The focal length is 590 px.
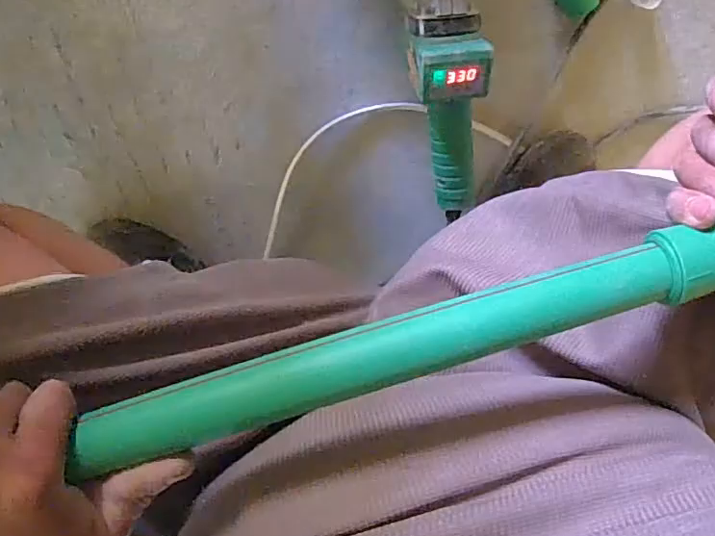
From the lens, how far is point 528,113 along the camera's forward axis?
1.786 feet

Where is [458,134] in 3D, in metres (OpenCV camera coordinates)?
(0.076, -0.105, 0.452)

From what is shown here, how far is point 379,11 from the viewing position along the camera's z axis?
0.491m

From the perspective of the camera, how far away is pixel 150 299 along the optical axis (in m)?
0.306

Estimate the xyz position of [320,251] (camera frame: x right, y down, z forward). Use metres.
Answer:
(-0.038, -0.016, 0.602)

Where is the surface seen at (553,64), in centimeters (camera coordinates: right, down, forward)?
(17.7, -19.7, 51.7)

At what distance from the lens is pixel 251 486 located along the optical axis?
0.267m

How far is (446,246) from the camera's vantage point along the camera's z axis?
14.35 inches

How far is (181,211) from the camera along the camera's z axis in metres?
0.555

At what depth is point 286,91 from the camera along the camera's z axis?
1.690 feet

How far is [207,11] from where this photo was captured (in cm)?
46.9

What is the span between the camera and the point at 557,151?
1.757 feet
